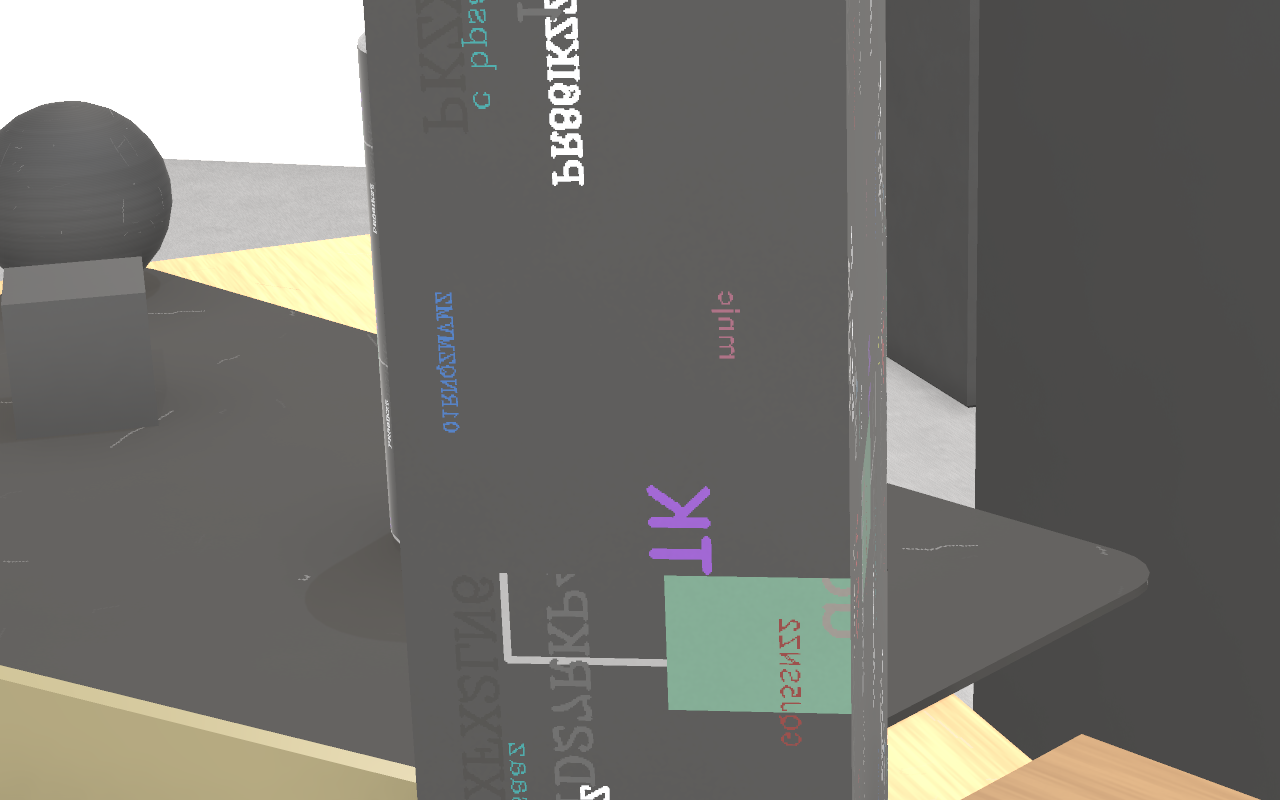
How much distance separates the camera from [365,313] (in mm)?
866

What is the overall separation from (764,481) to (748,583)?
0.014 metres

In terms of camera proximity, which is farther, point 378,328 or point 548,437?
point 378,328

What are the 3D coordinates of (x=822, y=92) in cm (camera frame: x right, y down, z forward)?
(2.2, -3.7, 31.1)

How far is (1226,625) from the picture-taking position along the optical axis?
931 mm

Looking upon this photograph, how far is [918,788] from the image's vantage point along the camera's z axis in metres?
0.531

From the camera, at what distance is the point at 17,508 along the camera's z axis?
0.696m

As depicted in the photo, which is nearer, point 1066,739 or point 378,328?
point 378,328

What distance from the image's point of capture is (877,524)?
430 mm

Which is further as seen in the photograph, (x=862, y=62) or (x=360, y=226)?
(x=360, y=226)

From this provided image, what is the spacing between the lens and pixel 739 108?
0.312 metres

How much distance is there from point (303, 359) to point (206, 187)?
3.328 metres

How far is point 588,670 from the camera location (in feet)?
1.113

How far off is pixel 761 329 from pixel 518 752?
0.068m

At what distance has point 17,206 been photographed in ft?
2.790

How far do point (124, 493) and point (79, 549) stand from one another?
0.132 ft

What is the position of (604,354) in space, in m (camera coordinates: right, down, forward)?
(-0.004, -0.006, 0.325)
